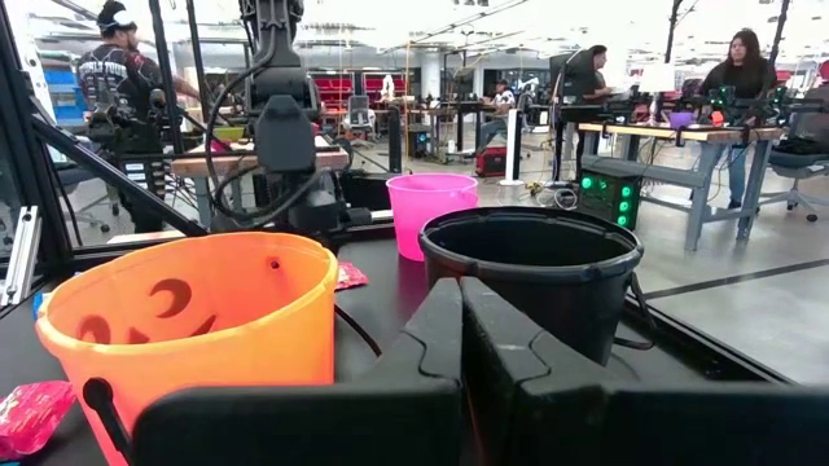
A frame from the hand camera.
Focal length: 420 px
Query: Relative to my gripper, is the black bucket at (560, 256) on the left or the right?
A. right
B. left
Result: A
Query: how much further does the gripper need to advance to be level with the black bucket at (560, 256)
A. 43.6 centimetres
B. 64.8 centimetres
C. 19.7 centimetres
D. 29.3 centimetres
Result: D
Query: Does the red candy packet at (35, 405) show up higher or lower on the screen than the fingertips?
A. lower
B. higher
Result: A
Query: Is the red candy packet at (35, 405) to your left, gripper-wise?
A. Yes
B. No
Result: A
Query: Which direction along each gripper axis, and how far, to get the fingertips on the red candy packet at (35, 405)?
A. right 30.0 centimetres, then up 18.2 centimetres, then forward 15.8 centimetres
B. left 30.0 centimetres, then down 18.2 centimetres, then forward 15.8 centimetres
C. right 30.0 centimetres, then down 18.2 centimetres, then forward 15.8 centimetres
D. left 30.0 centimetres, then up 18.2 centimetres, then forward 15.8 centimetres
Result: B
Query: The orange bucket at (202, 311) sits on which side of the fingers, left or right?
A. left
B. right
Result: A
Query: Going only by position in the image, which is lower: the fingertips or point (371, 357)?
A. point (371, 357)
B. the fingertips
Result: A
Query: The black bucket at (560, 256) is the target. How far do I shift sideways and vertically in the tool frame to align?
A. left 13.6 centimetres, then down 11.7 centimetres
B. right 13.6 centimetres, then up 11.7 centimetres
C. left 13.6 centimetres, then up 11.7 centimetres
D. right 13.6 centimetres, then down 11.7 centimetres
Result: D
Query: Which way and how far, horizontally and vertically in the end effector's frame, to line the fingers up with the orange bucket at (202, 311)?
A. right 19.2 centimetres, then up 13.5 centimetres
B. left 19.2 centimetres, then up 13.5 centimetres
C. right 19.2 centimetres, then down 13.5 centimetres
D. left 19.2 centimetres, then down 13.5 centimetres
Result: D
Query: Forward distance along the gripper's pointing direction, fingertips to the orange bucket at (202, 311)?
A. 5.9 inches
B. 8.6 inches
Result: B
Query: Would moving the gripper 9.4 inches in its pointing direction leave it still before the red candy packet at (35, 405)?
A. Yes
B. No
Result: B
